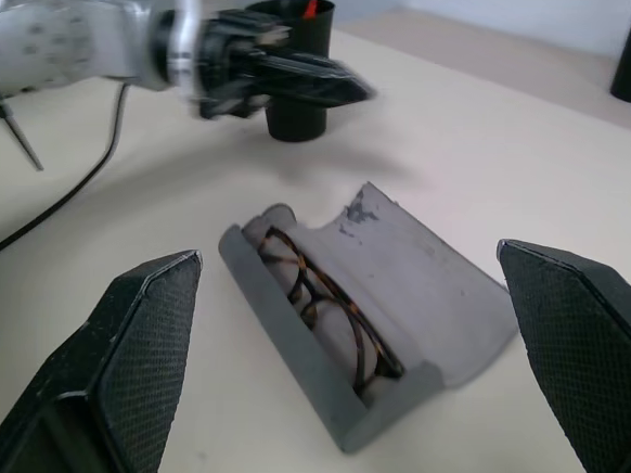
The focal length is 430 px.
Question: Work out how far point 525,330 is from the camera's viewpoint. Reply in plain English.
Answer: Looks like 9.1 cm.

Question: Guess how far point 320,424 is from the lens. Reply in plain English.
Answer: Somewhere near 20.7 cm.

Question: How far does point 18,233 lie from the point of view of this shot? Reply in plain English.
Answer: The depth is 33.6 cm.

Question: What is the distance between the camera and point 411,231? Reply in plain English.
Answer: I'd estimate 30.9 cm.

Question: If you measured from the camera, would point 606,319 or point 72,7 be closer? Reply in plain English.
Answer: Point 606,319 is closer.

